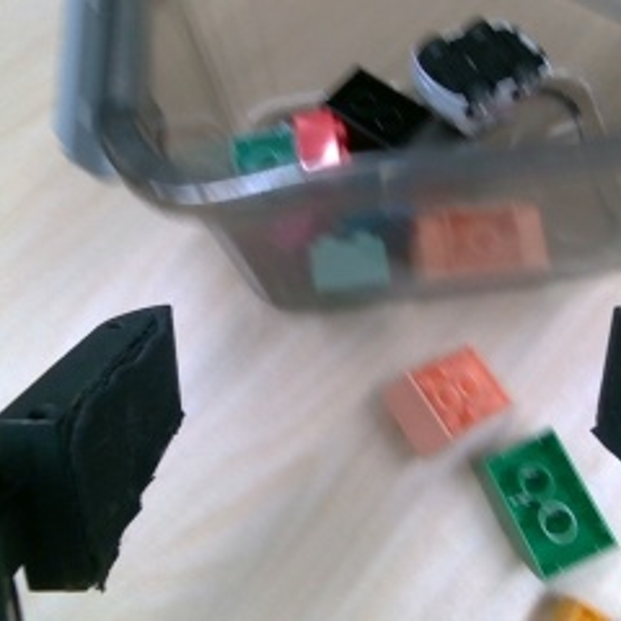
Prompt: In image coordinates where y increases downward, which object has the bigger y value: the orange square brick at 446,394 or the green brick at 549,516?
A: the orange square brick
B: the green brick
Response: B

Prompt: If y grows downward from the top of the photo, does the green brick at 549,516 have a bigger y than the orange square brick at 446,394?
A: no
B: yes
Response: B

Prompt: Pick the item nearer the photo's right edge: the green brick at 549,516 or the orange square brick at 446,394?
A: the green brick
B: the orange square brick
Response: A

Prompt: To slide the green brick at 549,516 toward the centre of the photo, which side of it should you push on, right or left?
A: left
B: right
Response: B

